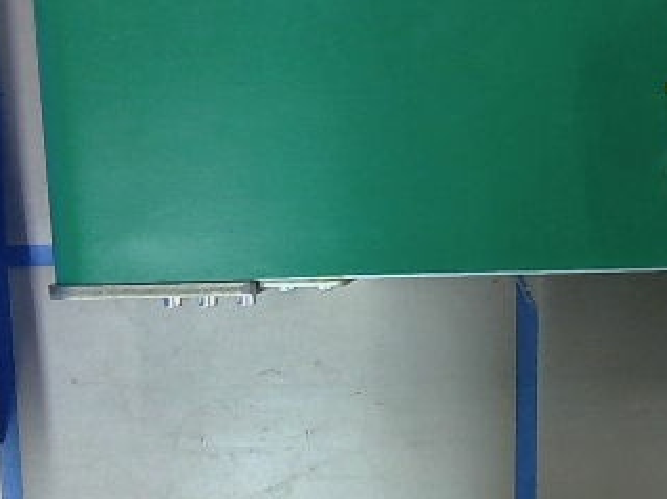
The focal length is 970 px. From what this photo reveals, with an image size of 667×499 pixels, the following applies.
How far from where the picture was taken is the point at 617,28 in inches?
14.27

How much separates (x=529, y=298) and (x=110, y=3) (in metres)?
0.211

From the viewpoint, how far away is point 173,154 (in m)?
0.383

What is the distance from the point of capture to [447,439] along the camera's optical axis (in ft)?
1.458

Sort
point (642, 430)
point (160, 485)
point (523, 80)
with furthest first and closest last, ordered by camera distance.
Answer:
point (160, 485) → point (642, 430) → point (523, 80)

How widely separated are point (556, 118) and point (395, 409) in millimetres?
158

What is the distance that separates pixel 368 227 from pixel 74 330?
0.540 feet

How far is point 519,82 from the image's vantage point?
36.7cm

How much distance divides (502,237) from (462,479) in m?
0.136

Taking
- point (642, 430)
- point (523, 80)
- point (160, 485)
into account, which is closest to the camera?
point (523, 80)

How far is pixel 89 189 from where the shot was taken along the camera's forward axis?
387mm

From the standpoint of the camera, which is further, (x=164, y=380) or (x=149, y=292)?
(x=164, y=380)

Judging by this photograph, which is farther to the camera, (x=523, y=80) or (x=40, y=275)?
(x=40, y=275)

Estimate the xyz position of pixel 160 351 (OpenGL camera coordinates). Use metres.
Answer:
(-0.079, -0.047, -0.458)

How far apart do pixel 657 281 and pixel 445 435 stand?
0.395ft

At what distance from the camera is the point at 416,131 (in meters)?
0.372

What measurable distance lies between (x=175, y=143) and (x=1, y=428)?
177 millimetres

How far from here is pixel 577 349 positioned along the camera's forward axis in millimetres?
435

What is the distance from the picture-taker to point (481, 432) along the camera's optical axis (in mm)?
442

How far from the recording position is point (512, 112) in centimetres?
36.8

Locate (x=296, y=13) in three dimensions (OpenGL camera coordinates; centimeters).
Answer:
(-1.3, 8.7, -37.6)

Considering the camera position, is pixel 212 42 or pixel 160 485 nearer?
pixel 212 42

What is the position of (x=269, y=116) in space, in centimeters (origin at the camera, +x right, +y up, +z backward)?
(-2.3, 5.0, -37.8)
